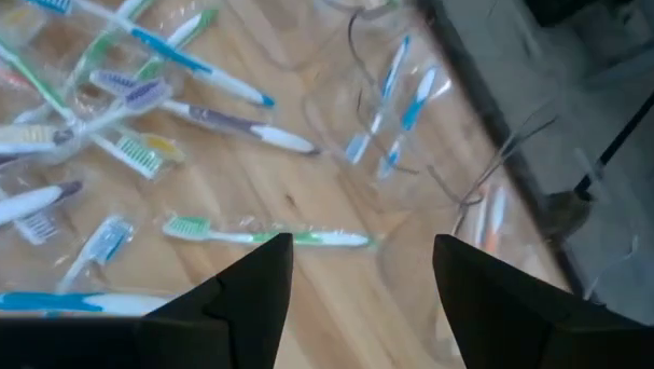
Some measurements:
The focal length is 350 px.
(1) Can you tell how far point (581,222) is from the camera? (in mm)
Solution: 447 millimeters
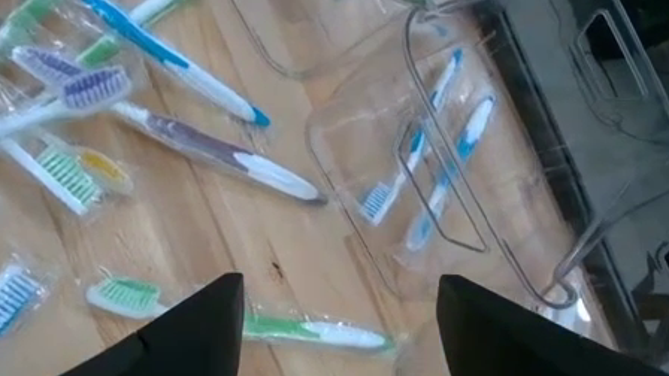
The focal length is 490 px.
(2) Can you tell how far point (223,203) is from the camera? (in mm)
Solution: 271 millimeters
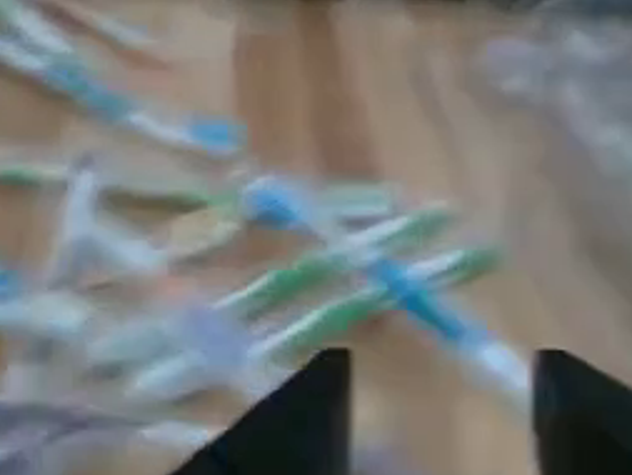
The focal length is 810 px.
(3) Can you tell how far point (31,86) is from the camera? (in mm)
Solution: 462 millimeters
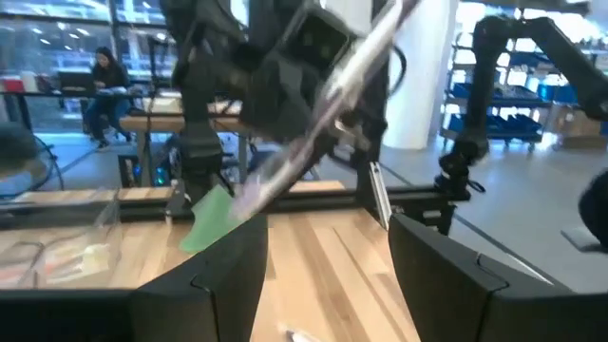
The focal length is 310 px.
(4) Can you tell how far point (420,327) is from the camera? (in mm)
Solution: 84 millimeters
